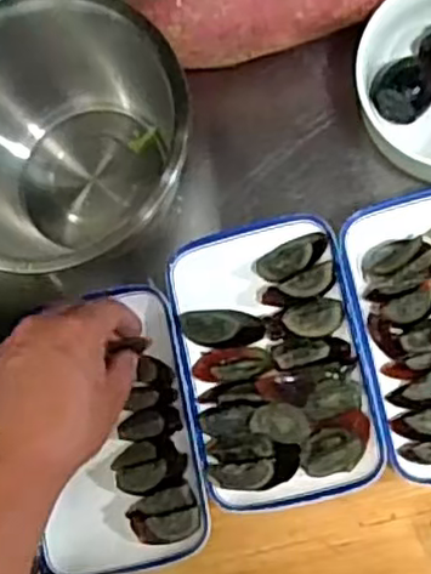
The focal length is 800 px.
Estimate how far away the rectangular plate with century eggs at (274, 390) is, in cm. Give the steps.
Edge pixels: (244, 227), (309, 502)
Real size: about 19.0 cm
Apparent size = sqrt((309 - 244)^2 + (502 - 227)^2) = 283 px
Distance = focal length * real size / apparent size = 800 * 19.0 / 283 = 53.7 cm
